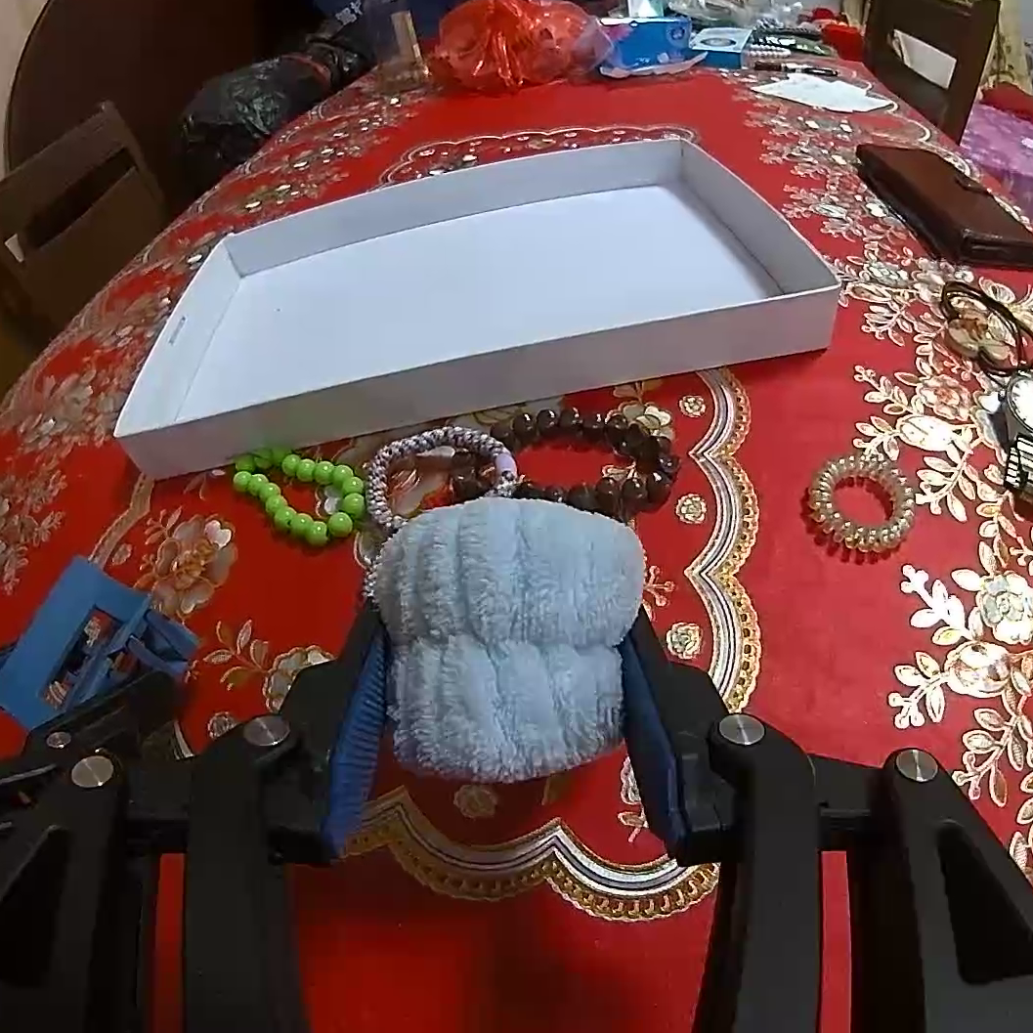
### In which direction, rightward or leftward from the camera, would a sideways sweep of the brown wallet bring it into contact with the fluffy light-blue scrunchie?
Leftward.

### Suppose you skip the brown wallet except when it is nearer the camera than the fluffy light-blue scrunchie. Do you skip the brown wallet?
Yes.

### Which has fewer pixel columns between it and the image's right edge: the fluffy light-blue scrunchie or the brown wallet?
The brown wallet.

### If someone wrongly assumed the brown wallet and the fluffy light-blue scrunchie were equally far from the camera, would they overestimate or underestimate how big the brown wallet is compared with the fluffy light-blue scrunchie?
Underestimate.

### In top-left-origin pixel coordinates, would checking whether the y of the brown wallet is below the y of the fluffy light-blue scrunchie numerically return true?
Yes.

